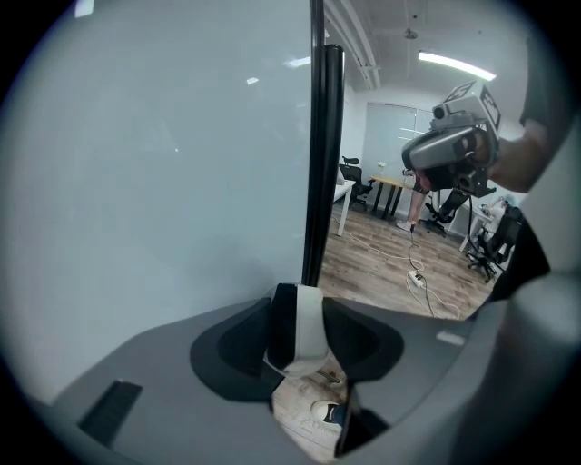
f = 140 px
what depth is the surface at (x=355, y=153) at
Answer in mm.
2791 mm
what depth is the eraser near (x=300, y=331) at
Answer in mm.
87 mm
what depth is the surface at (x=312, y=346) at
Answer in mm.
83 mm
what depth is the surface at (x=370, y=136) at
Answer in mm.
2566 mm
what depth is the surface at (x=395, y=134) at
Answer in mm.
2162 mm
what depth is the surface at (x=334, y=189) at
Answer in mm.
144 mm
